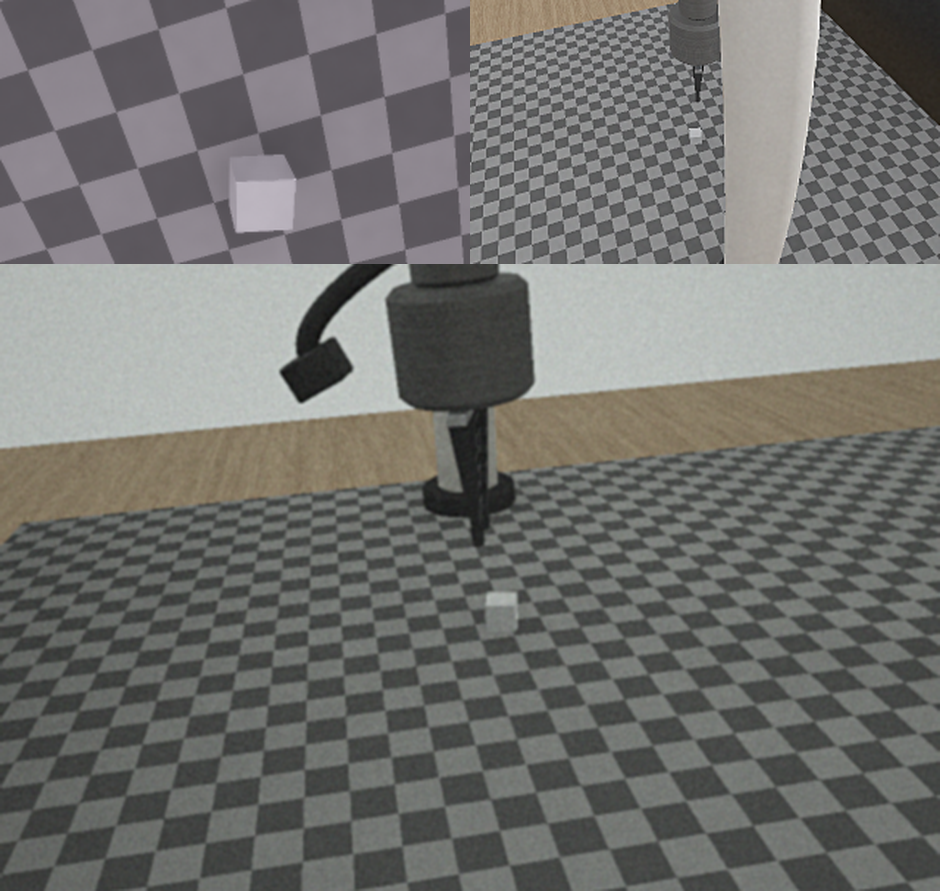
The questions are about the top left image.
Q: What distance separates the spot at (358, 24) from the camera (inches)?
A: The spot at (358, 24) is at a depth of 7.1 in.
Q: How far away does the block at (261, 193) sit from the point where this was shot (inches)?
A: From the viewpoint of this photo, the block at (261, 193) is 7.0 in away.
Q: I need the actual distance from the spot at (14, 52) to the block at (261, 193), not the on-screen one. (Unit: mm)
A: The block at (261, 193) lies at a distance from the spot at (14, 52) of about 96 mm.
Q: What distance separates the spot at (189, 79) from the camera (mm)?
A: The distance between the lens and the spot at (189, 79) is 179 mm.
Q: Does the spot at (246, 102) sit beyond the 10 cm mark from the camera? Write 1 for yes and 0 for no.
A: 1
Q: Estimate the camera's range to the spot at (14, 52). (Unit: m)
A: Looking through the camera, the spot at (14, 52) is about 0.168 m away.
